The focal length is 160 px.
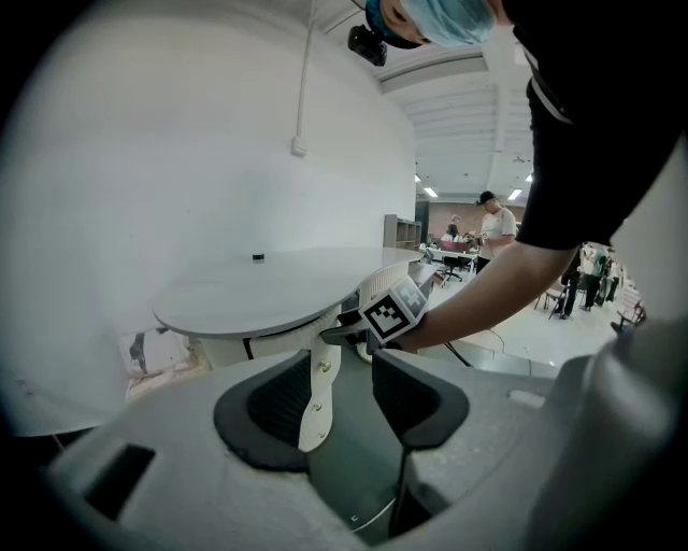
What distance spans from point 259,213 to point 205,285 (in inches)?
19.20

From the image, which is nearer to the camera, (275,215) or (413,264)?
(275,215)

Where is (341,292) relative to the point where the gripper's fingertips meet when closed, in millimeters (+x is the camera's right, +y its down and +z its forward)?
(-16, -14, 210)

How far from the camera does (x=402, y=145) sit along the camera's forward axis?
171.2 cm

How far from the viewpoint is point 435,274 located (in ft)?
6.584

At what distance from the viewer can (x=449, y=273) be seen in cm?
416.2

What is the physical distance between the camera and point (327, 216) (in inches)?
40.31

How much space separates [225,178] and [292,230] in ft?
1.388

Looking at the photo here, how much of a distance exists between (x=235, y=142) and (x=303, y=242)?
2.035 ft

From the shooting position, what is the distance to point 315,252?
807mm

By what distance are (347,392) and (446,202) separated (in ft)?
21.853

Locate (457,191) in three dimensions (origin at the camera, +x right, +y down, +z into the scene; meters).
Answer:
(4.262, -3.107, 5.058)

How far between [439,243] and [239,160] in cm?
452.1

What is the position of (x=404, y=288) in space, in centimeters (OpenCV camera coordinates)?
(8.8, 2.4, 23.2)

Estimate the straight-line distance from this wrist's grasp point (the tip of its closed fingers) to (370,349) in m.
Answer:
0.165

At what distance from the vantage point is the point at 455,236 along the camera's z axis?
392.6 centimetres

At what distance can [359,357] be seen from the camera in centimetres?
110.7

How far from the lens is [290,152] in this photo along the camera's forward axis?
732 millimetres

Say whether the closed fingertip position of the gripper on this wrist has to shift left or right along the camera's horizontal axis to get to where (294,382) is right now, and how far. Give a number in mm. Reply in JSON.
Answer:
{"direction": "left", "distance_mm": 40}

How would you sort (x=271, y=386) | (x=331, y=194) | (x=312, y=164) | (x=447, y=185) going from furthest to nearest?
1. (x=447, y=185)
2. (x=331, y=194)
3. (x=312, y=164)
4. (x=271, y=386)

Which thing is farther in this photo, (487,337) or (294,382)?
(487,337)

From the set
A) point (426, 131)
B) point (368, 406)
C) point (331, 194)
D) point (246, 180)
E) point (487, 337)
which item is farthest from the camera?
point (426, 131)

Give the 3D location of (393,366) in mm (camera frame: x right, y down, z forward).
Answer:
(30, 57, 88)

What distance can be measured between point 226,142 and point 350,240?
0.990 metres

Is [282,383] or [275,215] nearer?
[282,383]

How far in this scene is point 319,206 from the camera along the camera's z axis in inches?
37.80

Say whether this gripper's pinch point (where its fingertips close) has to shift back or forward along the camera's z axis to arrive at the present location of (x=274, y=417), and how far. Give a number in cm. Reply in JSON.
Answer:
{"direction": "back", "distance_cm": 4.1}
